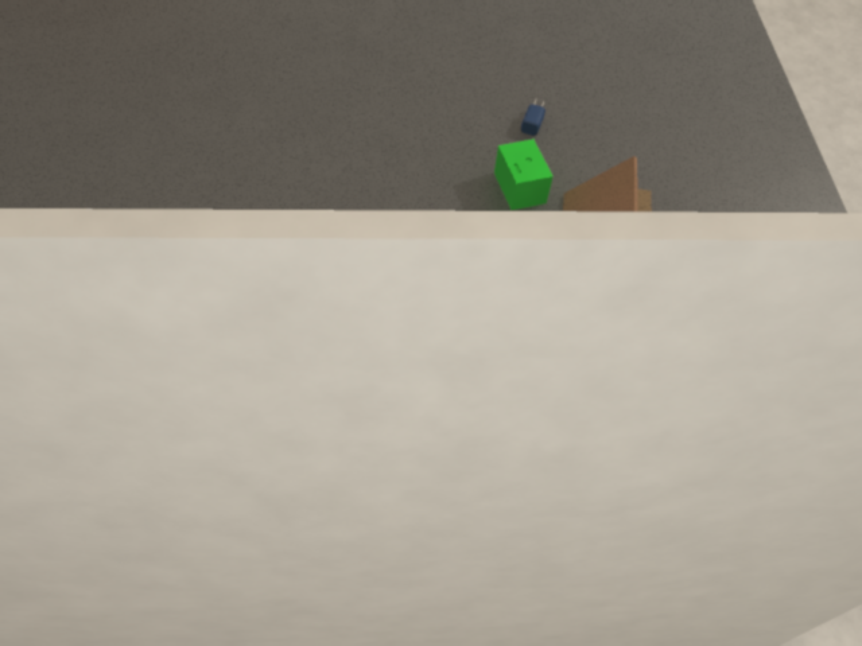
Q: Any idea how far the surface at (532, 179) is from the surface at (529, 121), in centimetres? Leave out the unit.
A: 15.6
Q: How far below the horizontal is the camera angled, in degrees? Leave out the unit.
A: 56
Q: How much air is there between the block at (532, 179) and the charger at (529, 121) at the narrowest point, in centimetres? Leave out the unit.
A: 6.7
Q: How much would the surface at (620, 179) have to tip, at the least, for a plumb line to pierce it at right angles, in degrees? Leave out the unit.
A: 48
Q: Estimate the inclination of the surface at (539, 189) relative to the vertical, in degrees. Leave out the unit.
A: 0
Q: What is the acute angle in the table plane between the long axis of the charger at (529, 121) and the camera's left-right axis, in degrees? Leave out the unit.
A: 71
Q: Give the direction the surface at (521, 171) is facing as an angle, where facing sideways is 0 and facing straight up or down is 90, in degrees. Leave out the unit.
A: 87
